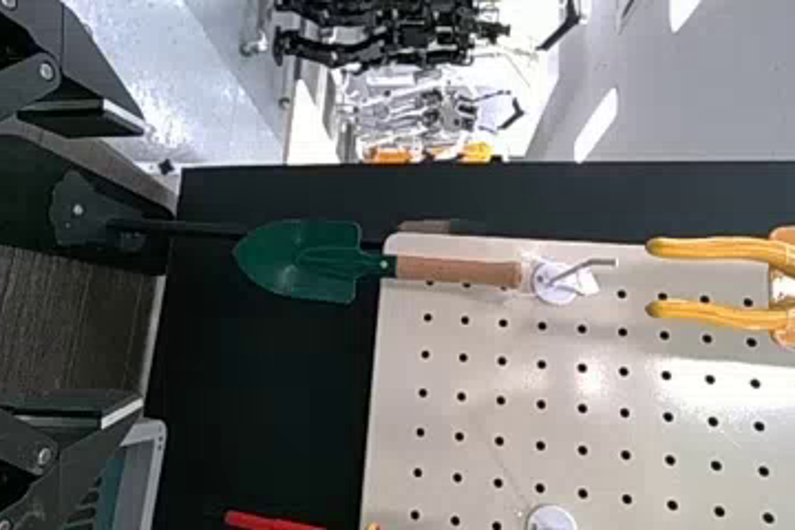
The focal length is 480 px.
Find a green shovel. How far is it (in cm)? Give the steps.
Location: (310, 259)
Opposite edges: (237, 262), (517, 262)
Size in the image = 517 - 237 = 280 px
True size ≈ 21.0 cm
Depth = focal length · true size / size in the image = 480 · 21.0 / 280 = 36.0 cm
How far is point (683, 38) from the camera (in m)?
2.198
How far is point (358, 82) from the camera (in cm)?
386.2
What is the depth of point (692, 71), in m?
2.117
